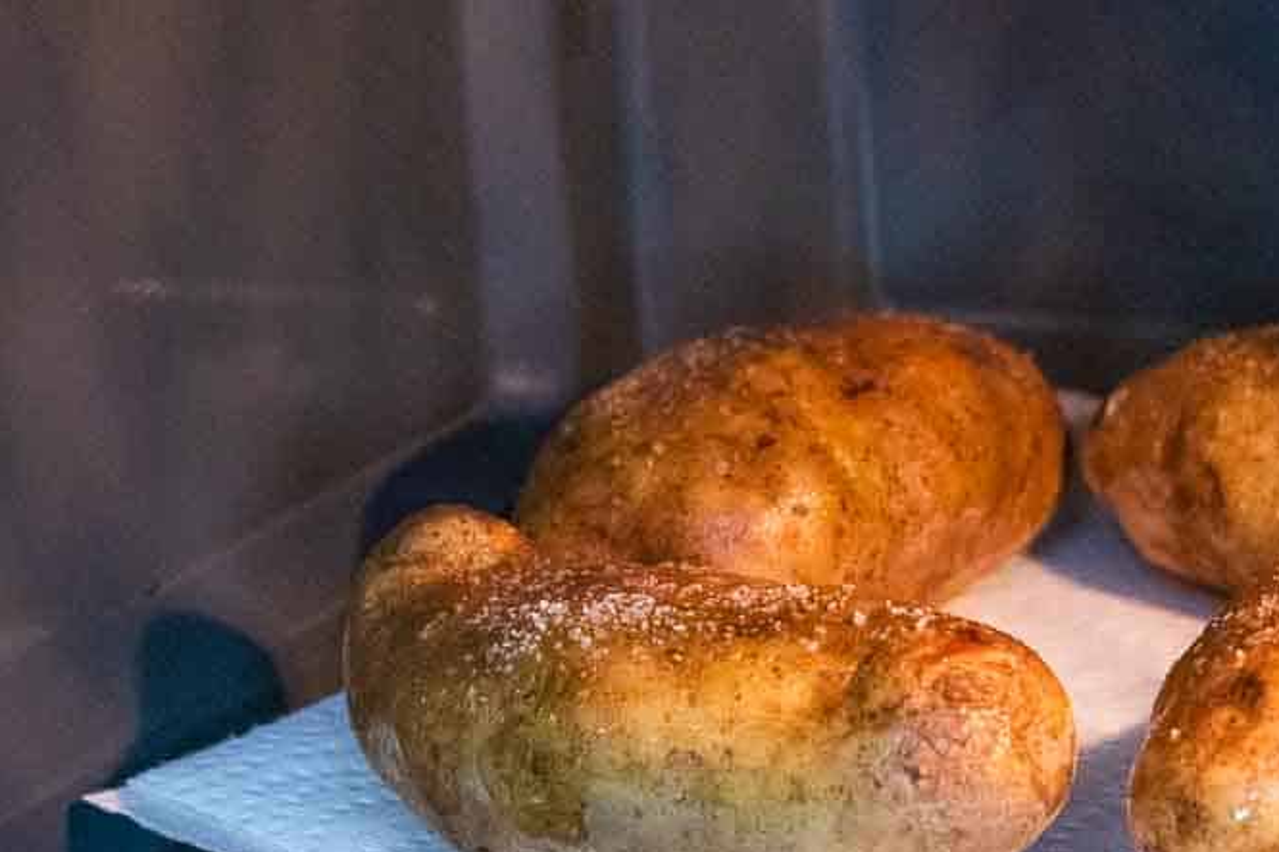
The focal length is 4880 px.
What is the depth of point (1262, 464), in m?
0.965
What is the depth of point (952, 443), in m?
0.978
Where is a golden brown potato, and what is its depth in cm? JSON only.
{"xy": [693, 726], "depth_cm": 83.2}
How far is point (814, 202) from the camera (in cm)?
109.7
